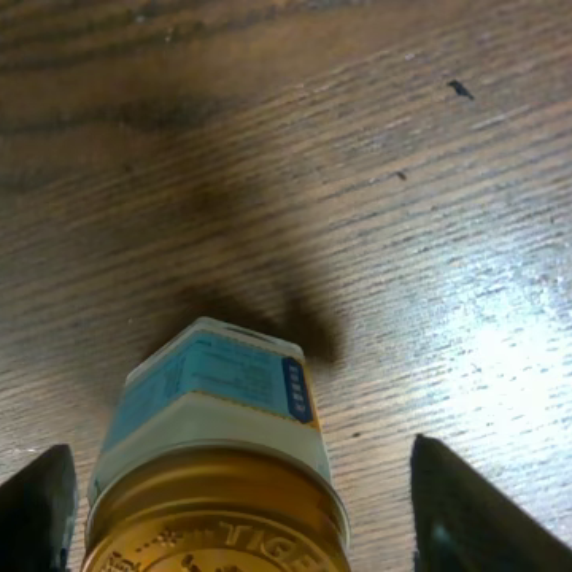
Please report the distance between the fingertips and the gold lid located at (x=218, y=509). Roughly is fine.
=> 1 in
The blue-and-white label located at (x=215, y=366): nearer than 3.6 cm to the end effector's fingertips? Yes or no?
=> yes
